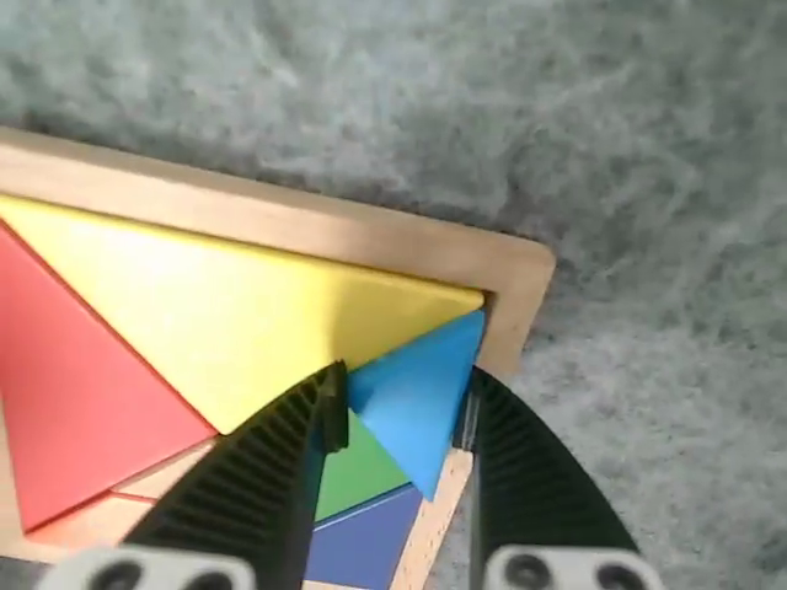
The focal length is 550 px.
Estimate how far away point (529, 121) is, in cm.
10.9
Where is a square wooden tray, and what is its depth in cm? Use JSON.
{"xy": [246, 204], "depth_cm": 10.8}
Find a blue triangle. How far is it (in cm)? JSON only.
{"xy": [418, 375], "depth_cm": 11.6}
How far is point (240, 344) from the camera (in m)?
0.123
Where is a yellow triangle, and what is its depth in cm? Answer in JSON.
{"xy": [221, 309], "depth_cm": 11.9}
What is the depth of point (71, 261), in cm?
11.4
